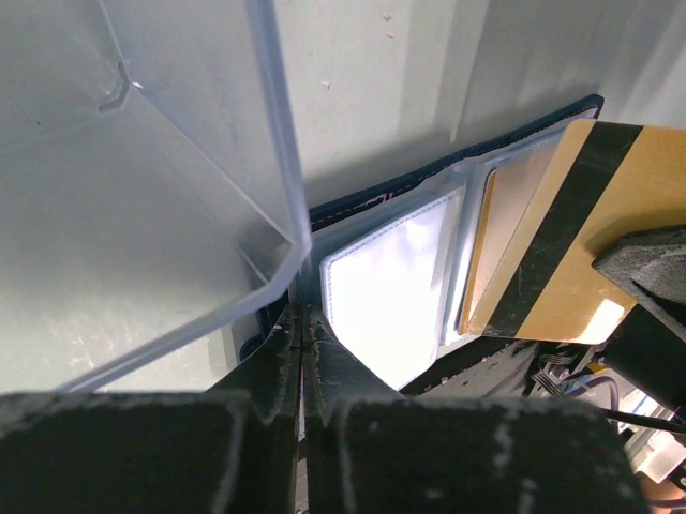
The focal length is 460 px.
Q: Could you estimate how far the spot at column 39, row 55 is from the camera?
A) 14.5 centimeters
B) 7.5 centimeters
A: B
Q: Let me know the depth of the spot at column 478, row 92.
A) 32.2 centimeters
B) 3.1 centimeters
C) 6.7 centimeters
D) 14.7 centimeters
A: D
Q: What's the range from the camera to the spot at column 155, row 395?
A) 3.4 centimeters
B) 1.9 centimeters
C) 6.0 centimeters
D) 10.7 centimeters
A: A
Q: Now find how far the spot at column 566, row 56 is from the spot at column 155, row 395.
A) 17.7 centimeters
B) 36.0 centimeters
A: A
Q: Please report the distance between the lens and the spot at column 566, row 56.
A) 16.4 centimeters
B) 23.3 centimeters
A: A
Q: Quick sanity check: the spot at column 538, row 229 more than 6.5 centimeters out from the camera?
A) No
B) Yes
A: B
